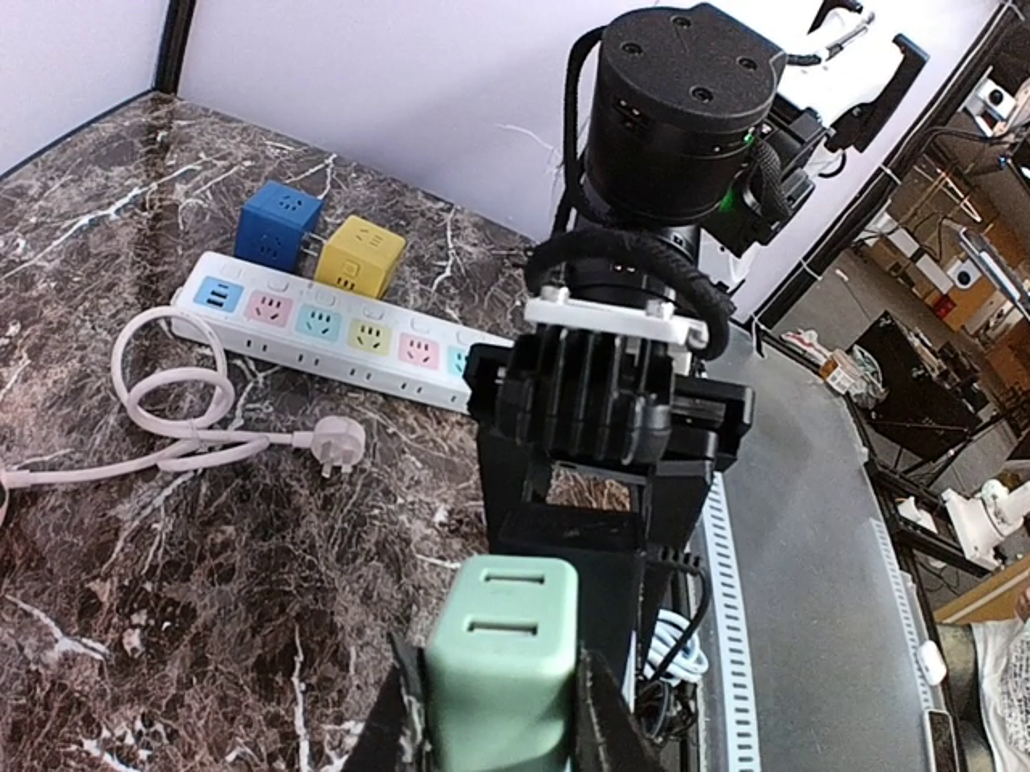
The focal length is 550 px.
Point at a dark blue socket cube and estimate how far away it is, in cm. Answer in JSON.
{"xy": [280, 216], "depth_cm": 43.0}
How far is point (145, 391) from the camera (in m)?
0.314
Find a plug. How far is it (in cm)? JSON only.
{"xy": [338, 438], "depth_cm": 35.3}
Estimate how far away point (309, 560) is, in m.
0.321
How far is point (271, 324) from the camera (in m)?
0.391
